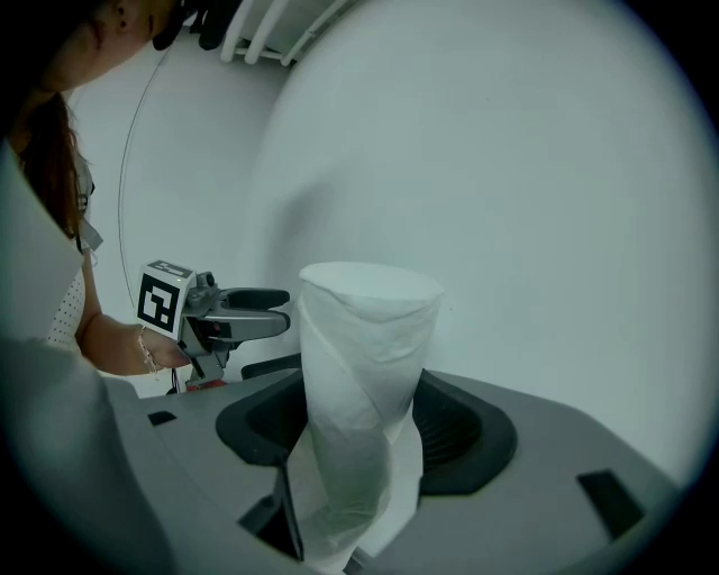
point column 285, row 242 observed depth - 347 millimetres
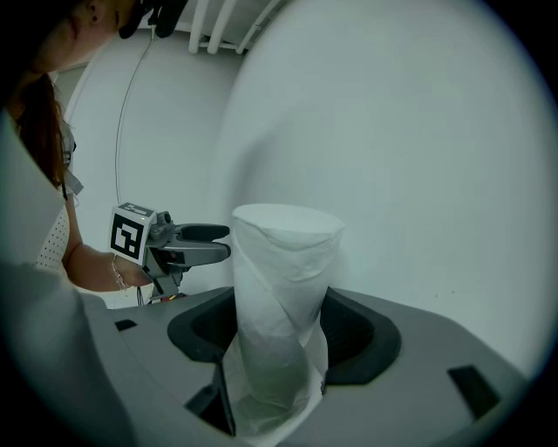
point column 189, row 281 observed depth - 559 millimetres
